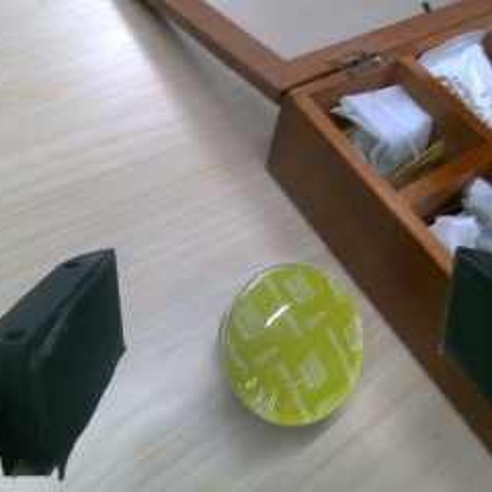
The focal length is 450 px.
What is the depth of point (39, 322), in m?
0.07
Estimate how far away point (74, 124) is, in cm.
22.5
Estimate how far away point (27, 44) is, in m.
0.25
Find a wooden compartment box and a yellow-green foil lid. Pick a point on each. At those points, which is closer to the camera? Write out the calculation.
Wooden compartment box: at (367, 218), depth ≈ 17.4 cm
Yellow-green foil lid: at (292, 329), depth ≈ 15.2 cm
Depths: 15.2 < 17.4
Answer: yellow-green foil lid
